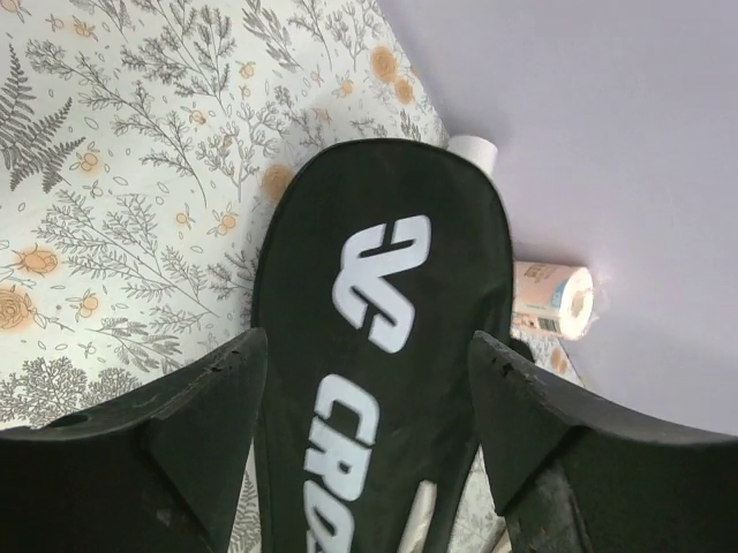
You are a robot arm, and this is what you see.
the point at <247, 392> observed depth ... 0.127 m
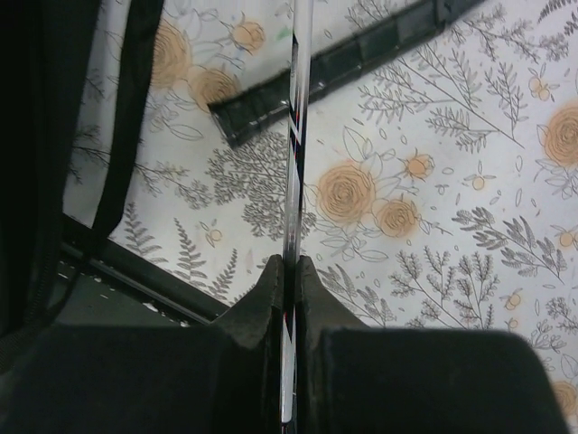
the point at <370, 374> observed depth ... 0.031 m
